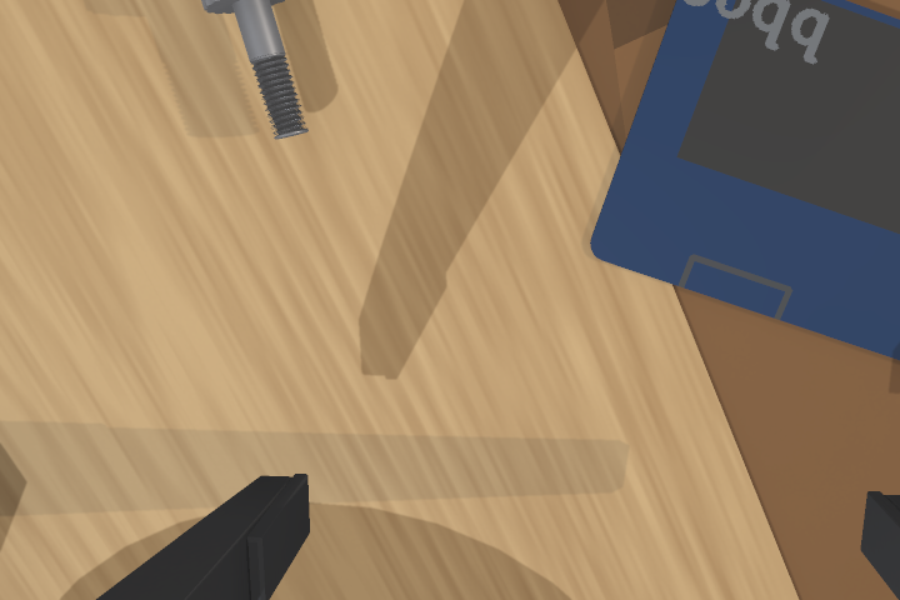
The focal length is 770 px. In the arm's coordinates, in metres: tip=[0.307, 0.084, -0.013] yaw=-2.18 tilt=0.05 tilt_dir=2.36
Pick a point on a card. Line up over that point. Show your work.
Card: at (849, 184)
Going straight down, the gripper lands at: (580, 451)
Offset right in the image ~ 0.045 m
Offset up in the image ~ 0.052 m
Image right, in the arm's axes = (cos(yaw), sin(yaw)) = (cos(-2.18), sin(-2.18)) = (-0.572, -0.820)
Image up, in the arm's axes = (-sin(yaw), cos(yaw)) = (0.820, -0.572)
Move = offset right * image right + offset up * image up = 0.045 * (-0.572, -0.820) + 0.052 * (0.820, -0.572) = (0.017, -0.067) m
Goal = tip + move = (0.307, 0.084) + (0.017, -0.067) = (0.324, 0.017) m
Distance to move = sqrt(0.017**2 + (-0.067)**2) = 0.069 m
Already lined up (within 0.02 m)? 0.069 >= 0.02, so no
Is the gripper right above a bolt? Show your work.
Bolt: at (265, 60)
Going straight down, the gripper lands at: (580, 451)
Offset right in the image ~ -0.053 m
Offset up in the image ~ 0.070 m
Image right, in the arm's axes = (cos(yaw), sin(yaw)) = (cos(-2.18), sin(-2.18)) = (-0.572, -0.820)
Image up, in the arm's axes = (-sin(yaw), cos(yaw)) = (0.820, -0.572)
Move = offset right * image right + offset up * image up = -0.053 * (-0.572, -0.820) + 0.070 * (0.820, -0.572) = (0.088, 0.003) m
Goal = tip + move = (0.307, 0.084) + (0.088, 0.003) = (0.395, 0.087) m
Distance to move = sqrt(0.088**2 + 0.003**2) = 0.088 m
Lined up (within 0.02 m)? 0.088 >= 0.02, so no
